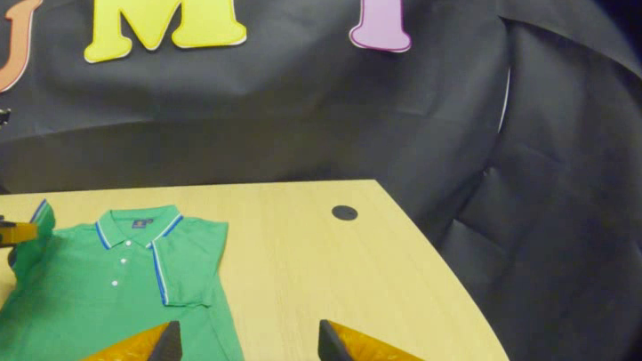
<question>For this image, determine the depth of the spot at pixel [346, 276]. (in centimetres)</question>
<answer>Its depth is about 41.6 cm.</answer>
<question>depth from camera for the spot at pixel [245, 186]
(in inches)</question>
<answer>25.1 in.</answer>
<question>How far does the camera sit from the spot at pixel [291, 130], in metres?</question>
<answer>Looks like 0.606 m.</answer>
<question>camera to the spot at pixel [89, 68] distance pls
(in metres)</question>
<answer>It's about 0.400 m away.</answer>
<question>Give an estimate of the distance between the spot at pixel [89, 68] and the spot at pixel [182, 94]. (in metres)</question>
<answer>Looks like 0.226 m.</answer>
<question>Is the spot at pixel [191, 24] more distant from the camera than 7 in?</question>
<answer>Yes</answer>
